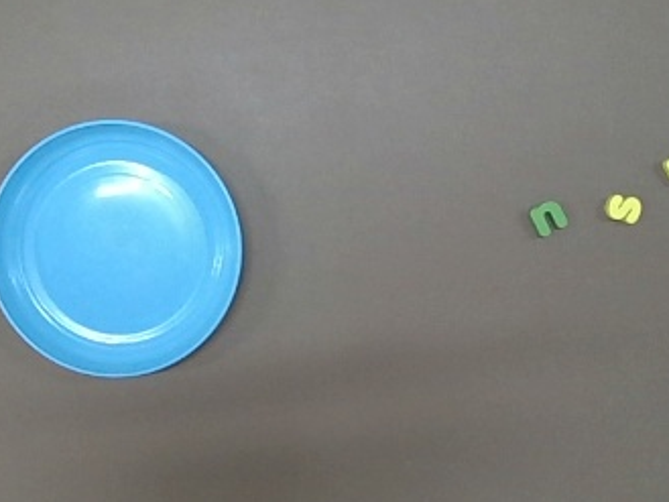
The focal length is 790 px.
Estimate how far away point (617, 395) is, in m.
0.62
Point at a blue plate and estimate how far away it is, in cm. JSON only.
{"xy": [110, 224], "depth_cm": 62.0}
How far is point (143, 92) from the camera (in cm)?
62.1
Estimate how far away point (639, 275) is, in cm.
61.1
